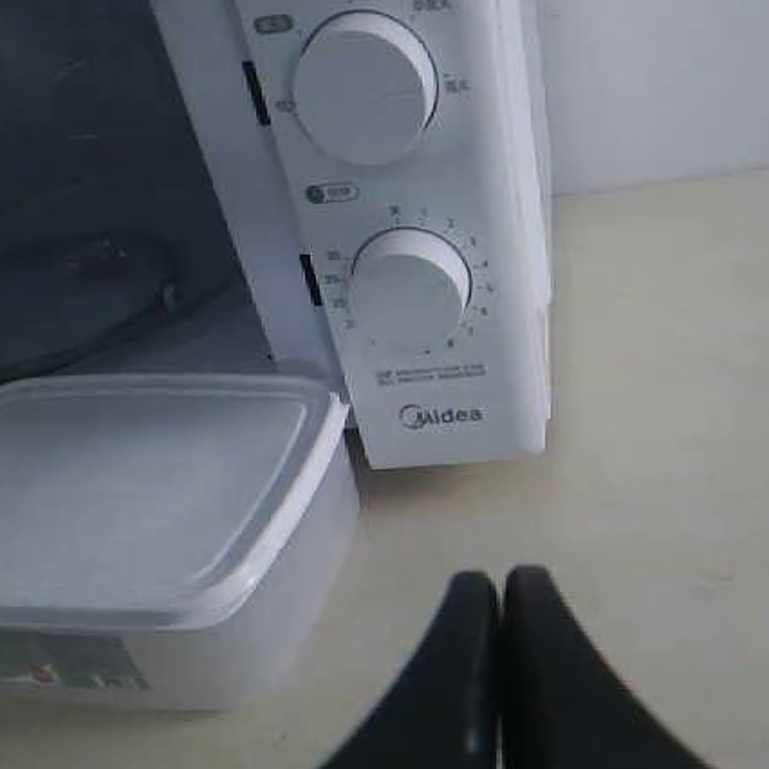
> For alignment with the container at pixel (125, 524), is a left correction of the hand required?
Yes.
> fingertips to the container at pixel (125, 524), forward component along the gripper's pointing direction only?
184 mm.
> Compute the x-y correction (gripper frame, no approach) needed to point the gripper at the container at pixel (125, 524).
131 mm left / 83 mm down.
